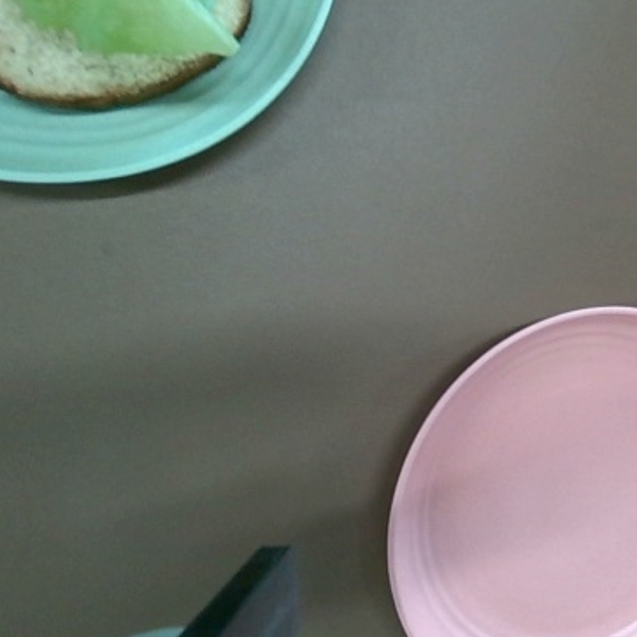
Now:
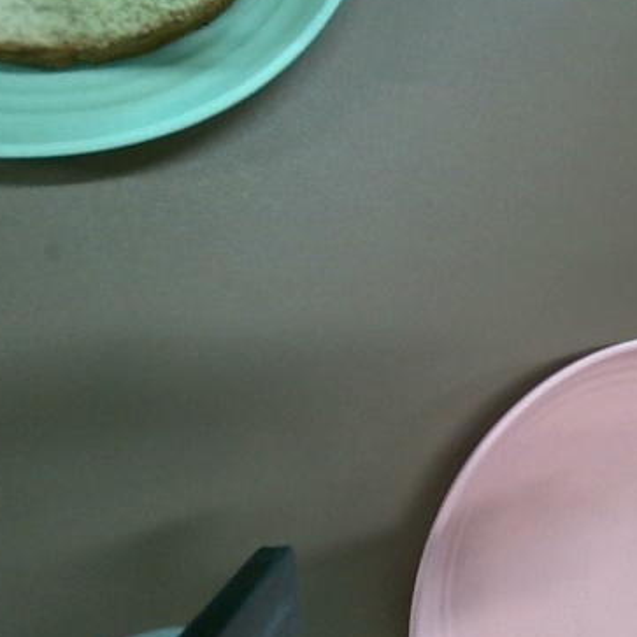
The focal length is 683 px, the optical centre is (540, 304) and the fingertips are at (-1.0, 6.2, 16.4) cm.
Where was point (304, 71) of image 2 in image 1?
[294, 97]
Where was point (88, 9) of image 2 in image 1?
[123, 65]
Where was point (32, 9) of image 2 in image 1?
[83, 68]
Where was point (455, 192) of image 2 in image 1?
[422, 189]
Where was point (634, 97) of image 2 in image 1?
[580, 100]
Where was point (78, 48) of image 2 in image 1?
[117, 95]
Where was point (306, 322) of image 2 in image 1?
[300, 300]
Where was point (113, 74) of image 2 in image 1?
[145, 111]
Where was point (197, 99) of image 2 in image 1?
[208, 127]
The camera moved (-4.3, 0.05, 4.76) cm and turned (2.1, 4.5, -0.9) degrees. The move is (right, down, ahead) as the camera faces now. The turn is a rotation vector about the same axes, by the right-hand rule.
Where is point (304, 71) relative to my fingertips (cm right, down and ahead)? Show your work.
In image 1: (294, 97)
Lens distortion: small
Corrected for the turn = (294, 97) rotated by (-2.1, -4.5, 0.9) degrees = (238, 114)
Shift in x = 238 - 304 = -66 px
Pixels from centre = 238 - 540 = -302 px
Depth = (focal length * move right - pixels from centre * move ahead) / shift = (683 * (-4.3) - (-302) * 4.76) / (-66) = (-2936.9 - (-1437.52)) / (-66) = -1499.38 / (-66) = 22.7 cm
Right of the camera = (x - centre x) * depth / focal length = (304 - 540) * 22.7 / 683 = -7.8 cm
Down from the camera = (y - centre y) * depth / focal length = (71 - 304) * 22.7 / 683 = -7.7 cm
Offset = (right, down, depth) - fingertips = (-7.8, -7.7, 22.7) - (-1.0, 6.2, 16.4) = (-6.8, -13.9, 6.3) cm
Between the fingers? no
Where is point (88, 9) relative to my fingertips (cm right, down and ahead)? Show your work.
In image 1: (123, 65)
Lens distortion: small
Corrected for the turn = (123, 65) rotated by (-2.1, -4.5, 0.9) degrees = (55, 74)
Shift in y = 74 - 9 = 65 px
Pixels from centre = 74 - 304 = -230 px
Depth = (focal length * move down - pixels from centre * move ahead) / shift = (683 * 0.05 - (-230) * 4.76) / 65 = (34.15 - (-1094.8)) / 65 = 1128.95 / 65 = 17.4 cm
Right of the camera = (x - centre x) * depth / focal length = (88 - 540) * 17.4 / 683 = -11.5 cm
Down from the camera = (y - centre y) * depth / focal length = (9 - 304) * 17.4 / 683 = -7.5 cm
Offset = (right, down, depth) - fingertips = (-11.5, -7.5, 17.4) - (-1.0, 6.2, 16.4) = (-10.5, -13.7, 1.0) cm
Between the fingers? no
